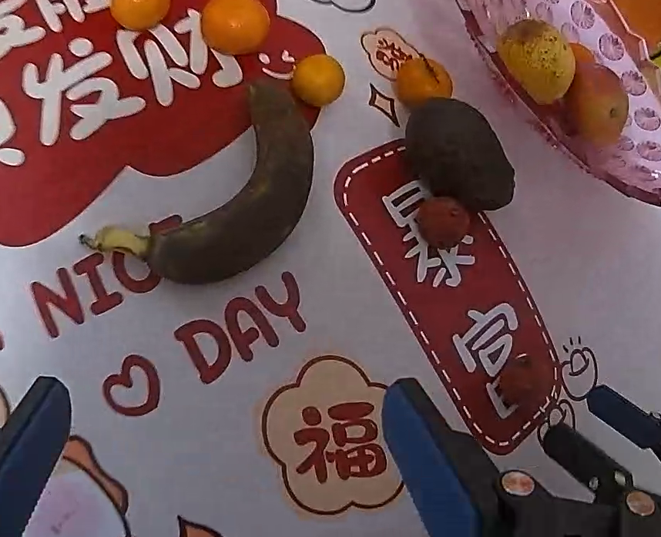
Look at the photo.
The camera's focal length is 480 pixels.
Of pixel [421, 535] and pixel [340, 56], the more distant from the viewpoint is pixel [340, 56].
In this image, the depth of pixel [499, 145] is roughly 28 cm.
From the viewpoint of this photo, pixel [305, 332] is 25 cm away.
